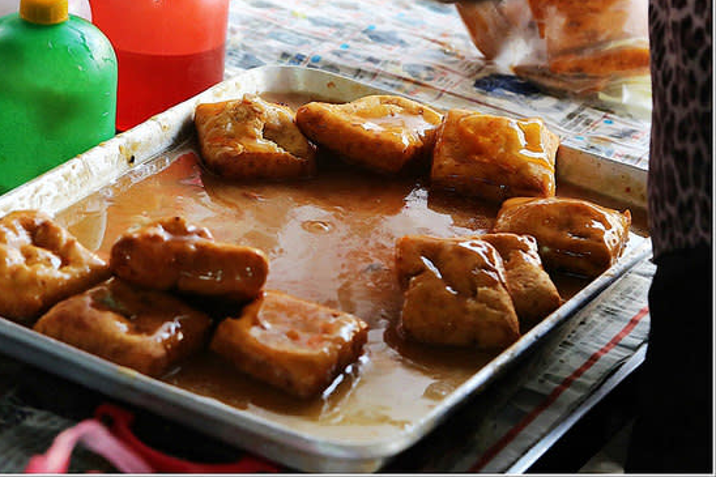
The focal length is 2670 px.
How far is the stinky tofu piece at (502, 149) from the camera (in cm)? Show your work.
Edge pixels: (432, 155), (557, 155)
True span ~ 6.7 cm
Span in the image = 557 - 432 = 125 px
Depth = focal length * true span / span in the image = 2670 * 6.7 / 125 = 143.1 cm
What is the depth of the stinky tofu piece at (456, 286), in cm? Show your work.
Edge pixels: (400, 319), (519, 320)
True span ~ 5.8 cm
Span in the image = sqrt((519 - 400)**2 + (320 - 319)**2) = 119 px
Depth = focal length * true span / span in the image = 2670 * 5.8 / 119 = 130.1 cm
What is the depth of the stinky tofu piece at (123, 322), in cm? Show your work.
Edge pixels: (33, 328), (213, 325)
True span ~ 8.6 cm
Span in the image = sqrt((213 - 33)**2 + (328 - 325)**2) = 180 px
Depth = focal length * true span / span in the image = 2670 * 8.6 / 180 = 127.6 cm
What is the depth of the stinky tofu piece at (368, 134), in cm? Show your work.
Edge pixels: (296, 109), (428, 153)
True span ~ 7.6 cm
Span in the image = sqrt((428 - 296)**2 + (153 - 109)**2) = 139 px
Depth = focal length * true span / span in the image = 2670 * 7.6 / 139 = 146.0 cm
